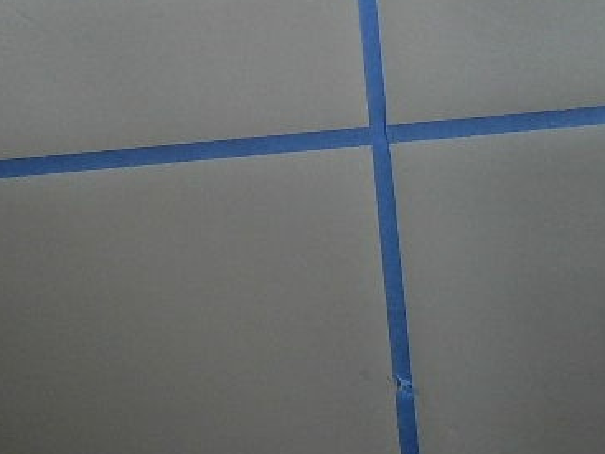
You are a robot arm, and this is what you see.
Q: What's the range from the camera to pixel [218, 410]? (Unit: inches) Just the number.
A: 16.5
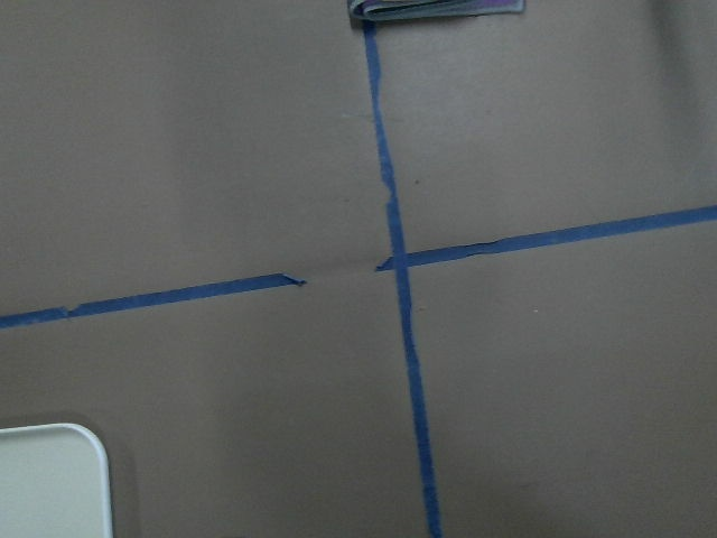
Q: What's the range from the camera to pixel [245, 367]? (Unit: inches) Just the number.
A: 15.5
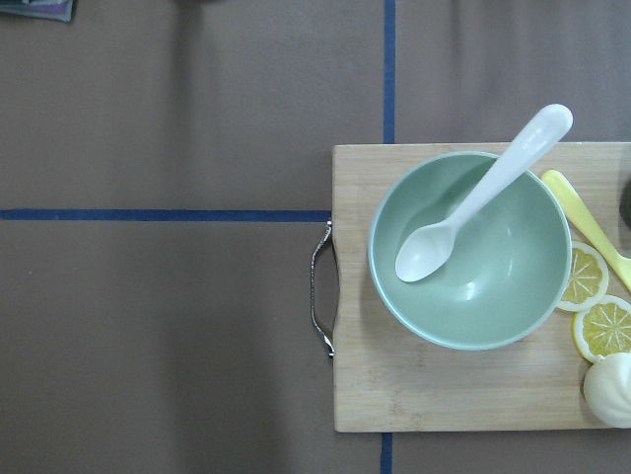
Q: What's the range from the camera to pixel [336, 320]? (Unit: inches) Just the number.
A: 15.0
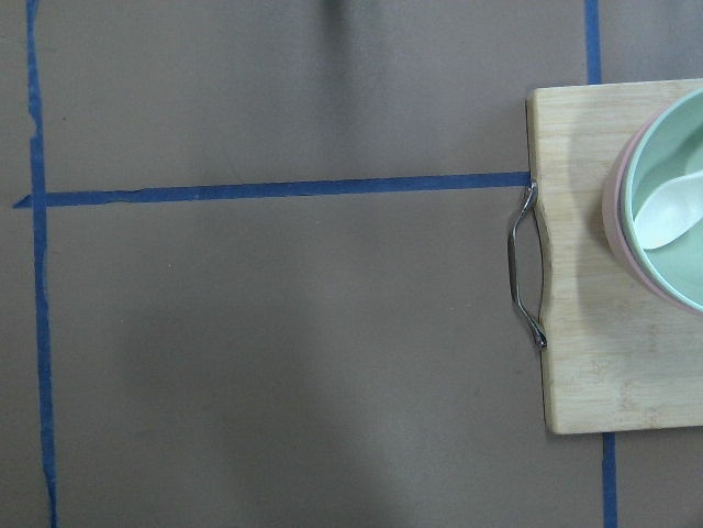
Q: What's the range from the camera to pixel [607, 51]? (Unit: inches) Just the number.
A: 14.3
